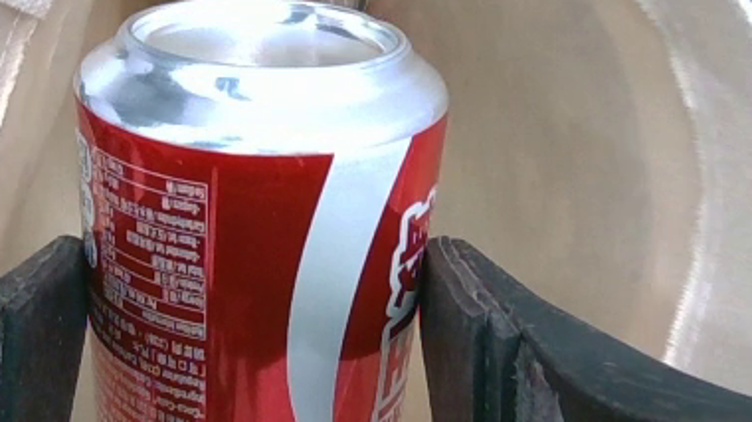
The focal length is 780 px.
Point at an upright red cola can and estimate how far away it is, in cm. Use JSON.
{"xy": [246, 337], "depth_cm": 12.3}
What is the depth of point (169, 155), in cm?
11.2
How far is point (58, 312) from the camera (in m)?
0.122
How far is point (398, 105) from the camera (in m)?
0.121
